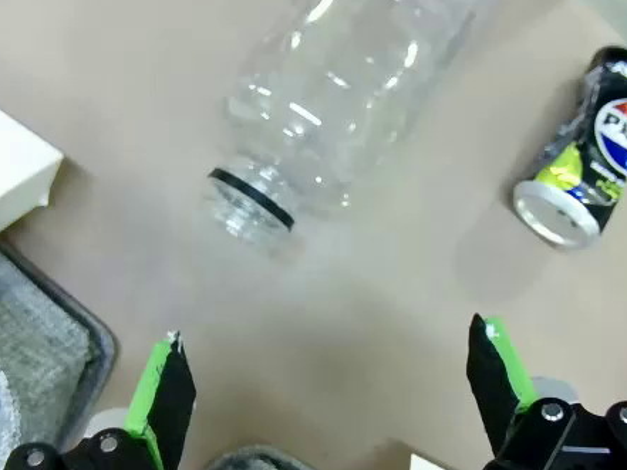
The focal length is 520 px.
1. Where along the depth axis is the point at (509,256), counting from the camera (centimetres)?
Looks like 26.6 cm.
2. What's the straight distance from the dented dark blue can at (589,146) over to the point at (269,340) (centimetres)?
approx 18.5 cm
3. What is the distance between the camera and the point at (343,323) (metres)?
About 0.252 m.
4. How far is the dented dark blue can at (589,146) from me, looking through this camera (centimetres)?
Roughly 23.0 cm.
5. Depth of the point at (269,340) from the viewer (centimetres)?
Roughly 24.7 cm.
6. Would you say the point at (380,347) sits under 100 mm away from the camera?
No
